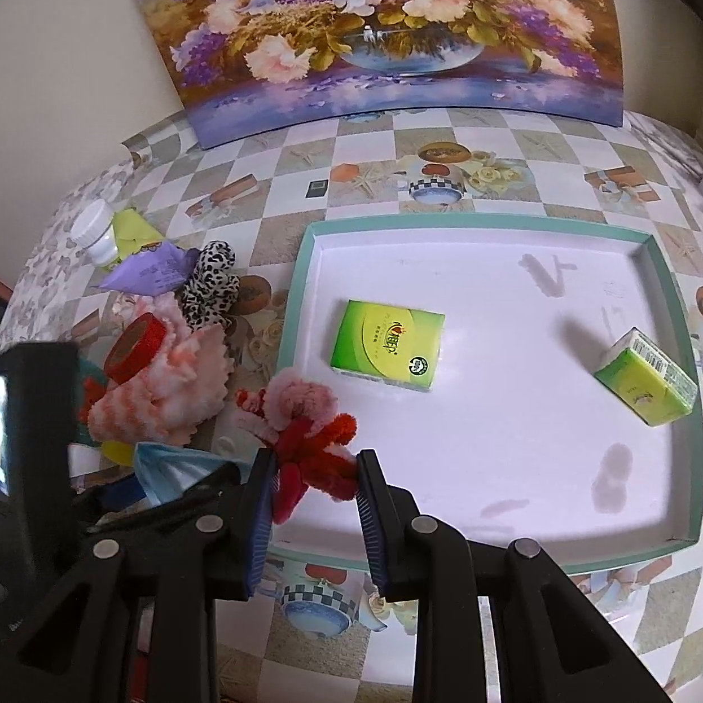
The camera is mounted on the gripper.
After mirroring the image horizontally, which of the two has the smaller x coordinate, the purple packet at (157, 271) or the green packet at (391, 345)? the green packet
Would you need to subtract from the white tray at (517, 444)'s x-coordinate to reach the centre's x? yes
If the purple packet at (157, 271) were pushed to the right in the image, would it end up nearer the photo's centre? yes
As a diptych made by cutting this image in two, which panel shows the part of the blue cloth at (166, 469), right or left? left
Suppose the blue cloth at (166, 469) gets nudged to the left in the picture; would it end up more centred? no
